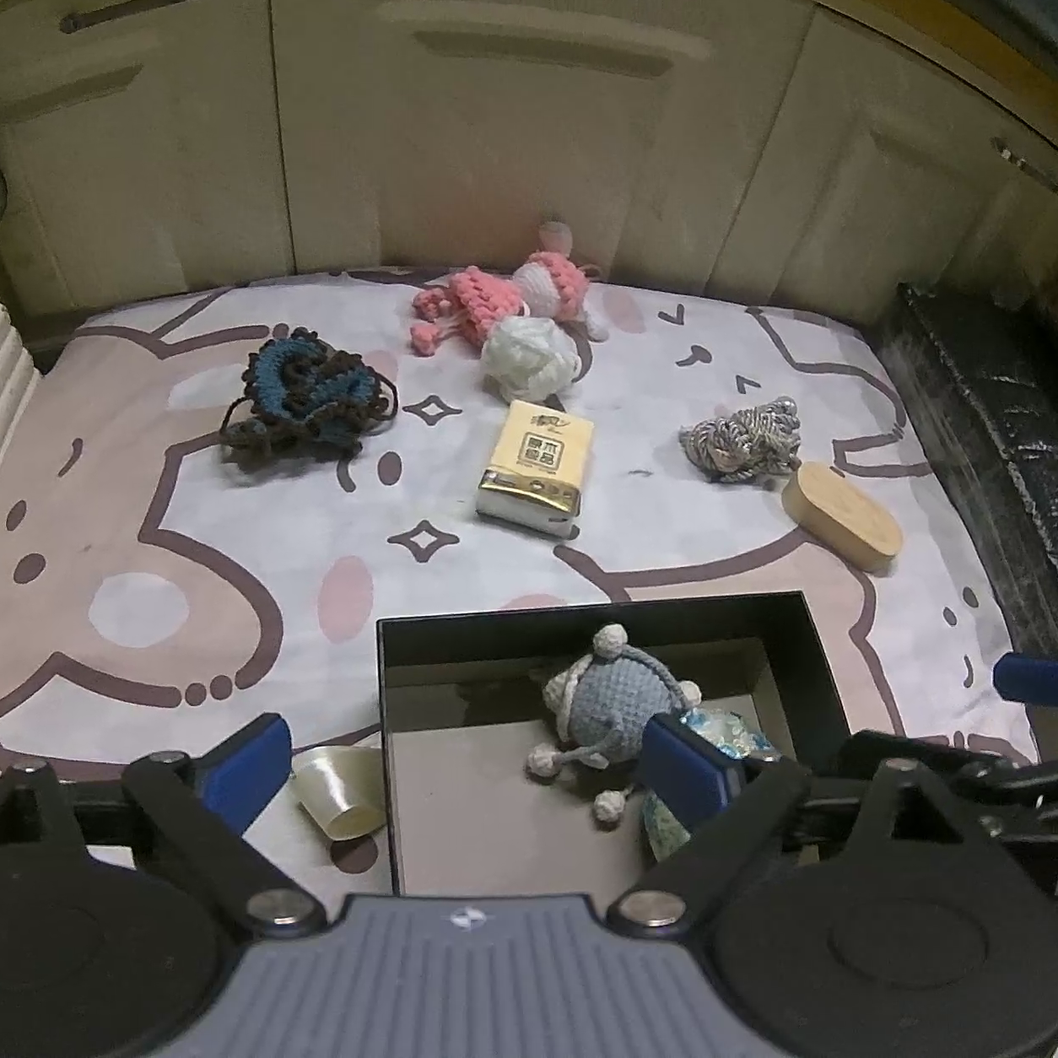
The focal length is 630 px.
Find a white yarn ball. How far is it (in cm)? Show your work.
Location: (531, 355)
Endpoints: (499, 321), (557, 392)
Size in pixels = √((557 - 499)² + (392 - 321)²) = 92 px
True size ≈ 5.7 cm
Distance = focal length · true size / size in pixels = 630 · 5.7 / 92 = 39.0 cm
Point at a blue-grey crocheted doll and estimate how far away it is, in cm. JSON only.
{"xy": [605, 698], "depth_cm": 25.3}
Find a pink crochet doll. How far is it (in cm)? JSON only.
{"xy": [549, 286], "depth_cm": 40.6}
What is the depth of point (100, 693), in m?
0.287
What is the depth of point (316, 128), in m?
0.335
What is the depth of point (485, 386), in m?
0.403
